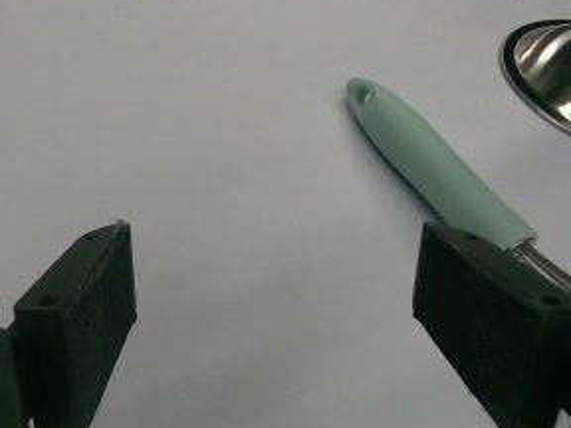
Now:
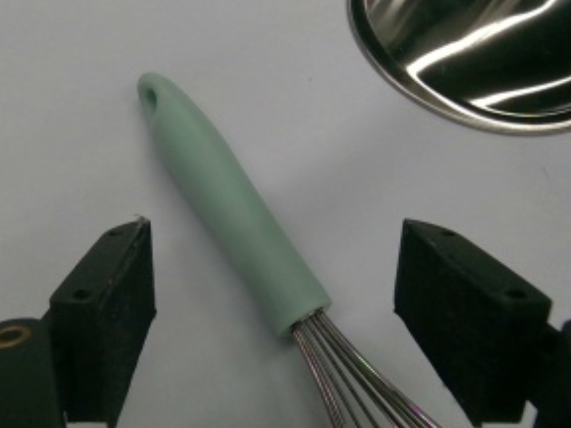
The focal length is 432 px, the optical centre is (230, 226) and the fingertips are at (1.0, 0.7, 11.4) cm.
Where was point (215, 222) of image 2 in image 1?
[425, 182]
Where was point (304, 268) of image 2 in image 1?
[508, 213]
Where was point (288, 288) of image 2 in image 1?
[498, 223]
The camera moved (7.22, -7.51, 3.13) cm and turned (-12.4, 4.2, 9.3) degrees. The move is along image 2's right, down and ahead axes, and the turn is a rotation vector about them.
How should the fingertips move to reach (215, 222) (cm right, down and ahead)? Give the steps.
In image 1: (425, 182)
Lens distortion: small
Corrected for the turn = (425, 182) rotated by (12.4, -4.2, -9.3) degrees = (380, 57)
Parallax in x = 380 - 215 = 165 px
Pixels from centre = 380 - 230 = 150 px
Depth = (focal length * move right - pixels from centre * move ahead) / parallax = (432 * 7.22 - 150 * 3.13) / 165 = (3119.04 - 469.5) / 165 = 2649.54 / 165 = 16.1 cm
Right of the camera = (x - centre x) * depth / focal length = (215 - 230) * 16.1 / 432 = -0.6 cm
Down from the camera = (y - centre y) * depth / focal length = (222 - 226) * 16.1 / 432 = -0.1 cm
From the fingertips = (right, down, depth) - fingertips = (-0.6, -0.1, 16.1) - (1.0, 0.7, 11.4) = (-1.6, -0.8, 4.7) cm
Between the fingers? no
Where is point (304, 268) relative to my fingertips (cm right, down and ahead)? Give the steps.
In image 1: (508, 213)
Lens distortion: small
Corrected for the turn = (508, 213) rotated by (12.4, -4.2, -9.3) degrees = (462, 77)
Parallax in y = 77 - 268 = -191 px
Pixels from centre = 77 - 226 = -149 px
Depth = (focal length * move down - pixels from centre * move ahead) / parallax = (432 * (-7.51) - (-149) * 3.13) / (-191) = (-3244.32 - (-466.37)) / (-191) = -2777.95 / (-191) = 14.5 cm
Right of the camera = (x - centre x) * depth / focal length = (304 - 230) * 14.5 / 432 = 2.5 cm
Down from the camera = (y - centre y) * depth / focal length = (268 - 226) * 14.5 / 432 = 1.4 cm
From the fingertips = (right, down, depth) - fingertips = (2.5, 1.4, 14.5) - (1.0, 0.7, 11.4) = (1.5, 0.7, 3.1) cm
Between the fingers? no
